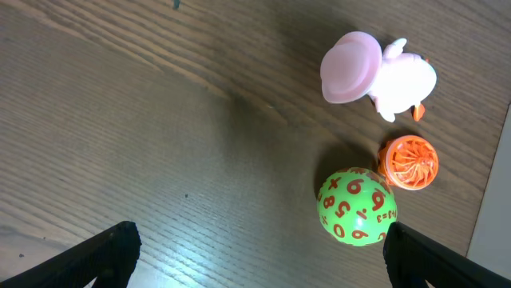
Determine the displacement, expressed in the gripper frame, that brings the fingertips to the pale pink toy at pixel (393,76).
12.5 cm to the right / 2.4 cm up / 16.9 cm forward
Where does the small orange ridged toy at pixel (409,157) sit, left or right, with respect to the gripper?
right
Looking down from my wrist, is the green ball off to my left? Yes or no?
no
